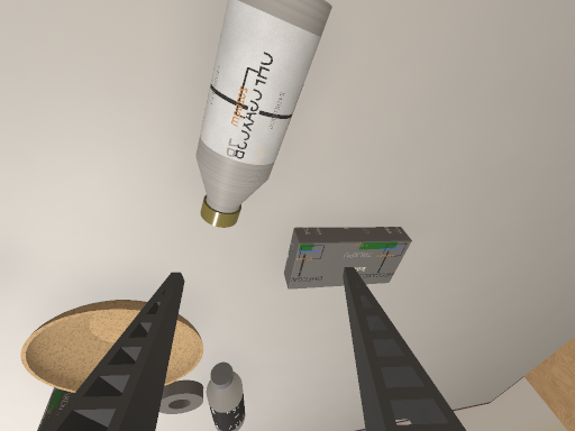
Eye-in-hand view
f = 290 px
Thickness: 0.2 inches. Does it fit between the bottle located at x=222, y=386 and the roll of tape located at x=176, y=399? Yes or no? yes
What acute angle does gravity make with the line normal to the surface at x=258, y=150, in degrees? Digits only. 17
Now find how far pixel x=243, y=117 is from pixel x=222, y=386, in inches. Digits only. 14.4
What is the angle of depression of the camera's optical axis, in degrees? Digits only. 50
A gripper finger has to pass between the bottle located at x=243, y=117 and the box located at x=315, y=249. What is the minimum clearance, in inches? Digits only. 2.7
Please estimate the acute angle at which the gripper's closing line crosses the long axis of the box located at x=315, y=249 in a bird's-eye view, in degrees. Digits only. 11
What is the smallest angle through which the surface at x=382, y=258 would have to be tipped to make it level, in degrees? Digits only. 0
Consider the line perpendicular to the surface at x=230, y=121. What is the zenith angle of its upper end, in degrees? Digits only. 30
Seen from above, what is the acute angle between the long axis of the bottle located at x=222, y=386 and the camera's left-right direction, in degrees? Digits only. 87
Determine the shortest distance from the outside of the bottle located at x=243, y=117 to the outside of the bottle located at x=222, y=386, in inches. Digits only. 10.4
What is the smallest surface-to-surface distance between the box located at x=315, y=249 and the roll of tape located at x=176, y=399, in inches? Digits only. 10.0
